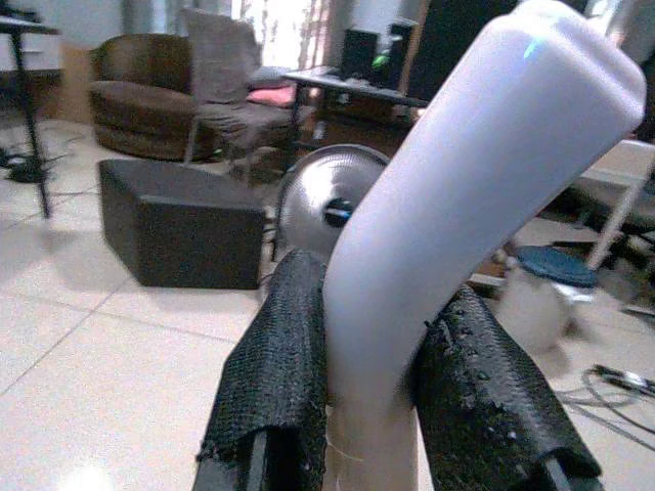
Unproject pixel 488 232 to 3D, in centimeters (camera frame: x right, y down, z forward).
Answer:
(2.4, -0.1, 6.4)

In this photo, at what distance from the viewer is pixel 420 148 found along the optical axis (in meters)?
0.066

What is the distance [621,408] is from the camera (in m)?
1.113

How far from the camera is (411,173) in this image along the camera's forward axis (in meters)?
0.066

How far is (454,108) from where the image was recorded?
2.49 inches

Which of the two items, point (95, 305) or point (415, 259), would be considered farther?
point (95, 305)

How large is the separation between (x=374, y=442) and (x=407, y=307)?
0.106 feet

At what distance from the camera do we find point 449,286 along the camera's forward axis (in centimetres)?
6.7

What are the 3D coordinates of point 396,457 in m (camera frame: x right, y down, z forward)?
(0.014, 0.045, 0.086)

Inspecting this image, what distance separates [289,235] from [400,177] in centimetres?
120.1

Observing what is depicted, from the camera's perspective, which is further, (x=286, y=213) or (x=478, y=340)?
(x=286, y=213)

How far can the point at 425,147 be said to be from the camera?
0.065m

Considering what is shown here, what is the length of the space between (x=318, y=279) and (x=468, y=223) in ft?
0.104

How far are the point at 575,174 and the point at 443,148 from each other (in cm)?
2.0

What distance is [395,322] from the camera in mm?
70

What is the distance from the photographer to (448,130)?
6.3 cm

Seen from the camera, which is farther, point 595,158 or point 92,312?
point 92,312

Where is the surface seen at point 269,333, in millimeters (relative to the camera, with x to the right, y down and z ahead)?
(-9, 14, 65)

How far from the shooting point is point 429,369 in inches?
2.73

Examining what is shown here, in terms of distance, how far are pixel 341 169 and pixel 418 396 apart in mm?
1176

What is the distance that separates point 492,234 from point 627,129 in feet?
0.082
